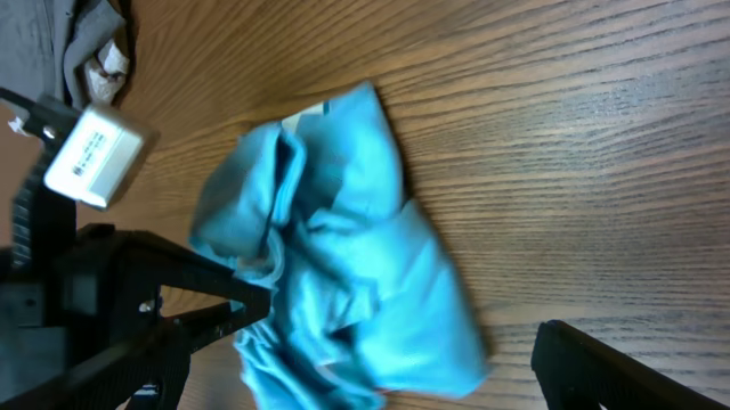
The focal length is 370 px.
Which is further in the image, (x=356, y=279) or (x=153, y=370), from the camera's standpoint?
(x=356, y=279)

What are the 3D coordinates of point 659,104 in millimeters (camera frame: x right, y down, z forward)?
(135, -45, 165)

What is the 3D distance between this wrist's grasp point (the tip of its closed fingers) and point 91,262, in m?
0.119

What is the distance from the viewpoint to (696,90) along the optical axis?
15.8 cm

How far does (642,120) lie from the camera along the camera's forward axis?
0.170 meters

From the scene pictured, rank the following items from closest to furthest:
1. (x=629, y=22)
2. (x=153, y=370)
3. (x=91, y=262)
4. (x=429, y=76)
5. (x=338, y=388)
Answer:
(x=153, y=370)
(x=91, y=262)
(x=629, y=22)
(x=429, y=76)
(x=338, y=388)

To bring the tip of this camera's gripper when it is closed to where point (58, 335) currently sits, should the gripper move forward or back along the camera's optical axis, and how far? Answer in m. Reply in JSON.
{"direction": "forward", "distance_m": 0.045}

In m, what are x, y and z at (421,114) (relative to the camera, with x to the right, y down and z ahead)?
(0.038, -0.056, 0.234)

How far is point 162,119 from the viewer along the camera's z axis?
415 millimetres

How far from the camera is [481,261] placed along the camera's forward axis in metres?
0.223

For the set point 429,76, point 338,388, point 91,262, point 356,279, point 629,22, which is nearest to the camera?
point 91,262

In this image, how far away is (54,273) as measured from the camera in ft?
0.457

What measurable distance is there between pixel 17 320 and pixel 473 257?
21.5cm

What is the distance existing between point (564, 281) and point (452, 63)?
13.8 centimetres

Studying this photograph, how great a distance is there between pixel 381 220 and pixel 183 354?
160mm

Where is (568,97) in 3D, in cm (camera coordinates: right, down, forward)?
(10.4, -5.4, 18.6)

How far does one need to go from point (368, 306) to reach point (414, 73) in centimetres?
15.5

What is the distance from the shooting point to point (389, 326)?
24.3cm

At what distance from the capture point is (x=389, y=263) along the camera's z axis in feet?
0.775

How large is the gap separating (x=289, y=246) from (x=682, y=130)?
0.230 meters

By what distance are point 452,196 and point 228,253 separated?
148 mm

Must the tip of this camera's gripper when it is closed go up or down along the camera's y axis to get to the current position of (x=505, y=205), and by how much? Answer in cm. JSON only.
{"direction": "up", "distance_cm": 3.4}

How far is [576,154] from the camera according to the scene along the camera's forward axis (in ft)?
0.613

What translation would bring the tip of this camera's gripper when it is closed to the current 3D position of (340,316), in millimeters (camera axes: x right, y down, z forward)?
(-14, 42, 157)

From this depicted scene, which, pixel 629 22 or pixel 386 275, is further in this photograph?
pixel 386 275

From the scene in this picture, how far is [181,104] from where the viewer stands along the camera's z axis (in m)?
0.389

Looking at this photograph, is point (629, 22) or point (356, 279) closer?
point (629, 22)
